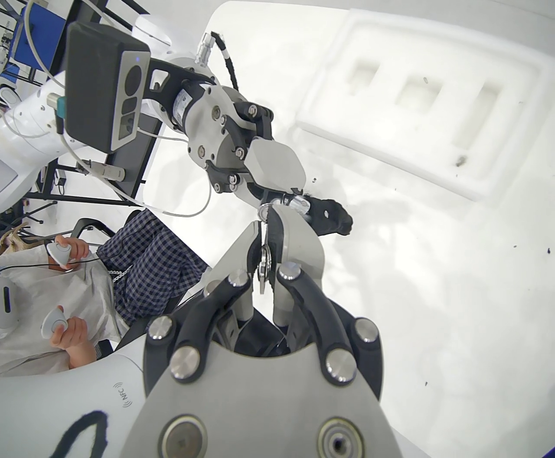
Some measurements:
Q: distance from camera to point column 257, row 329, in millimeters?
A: 786 millimeters, roughly.
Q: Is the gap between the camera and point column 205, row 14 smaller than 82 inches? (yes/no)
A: Yes
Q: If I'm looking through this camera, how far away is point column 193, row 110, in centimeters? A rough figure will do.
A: It's 19 centimeters away.
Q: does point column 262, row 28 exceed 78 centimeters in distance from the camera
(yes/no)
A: No
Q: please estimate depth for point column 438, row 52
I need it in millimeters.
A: That's 271 millimeters.
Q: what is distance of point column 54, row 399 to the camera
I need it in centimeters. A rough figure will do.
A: The camera is 23 centimeters from point column 54, row 399.
